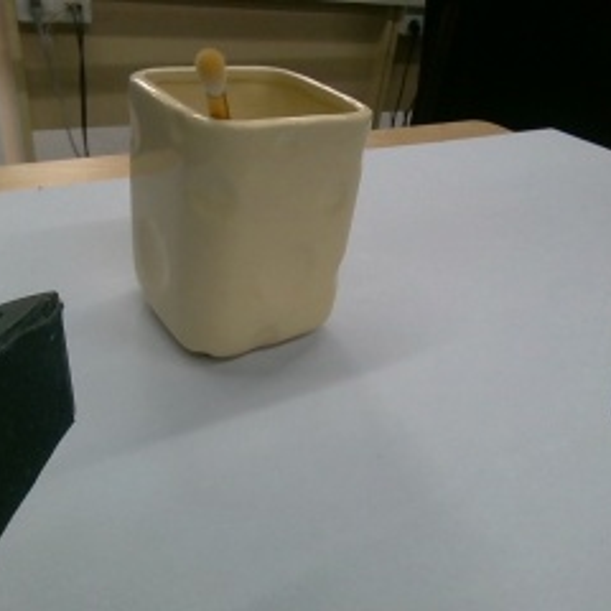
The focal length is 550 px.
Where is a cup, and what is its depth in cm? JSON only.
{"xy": [245, 182], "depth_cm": 20.1}
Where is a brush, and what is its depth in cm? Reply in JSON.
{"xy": [207, 59], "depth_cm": 17.2}
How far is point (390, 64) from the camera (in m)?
1.89
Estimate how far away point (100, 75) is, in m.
1.49
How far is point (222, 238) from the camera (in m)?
0.21
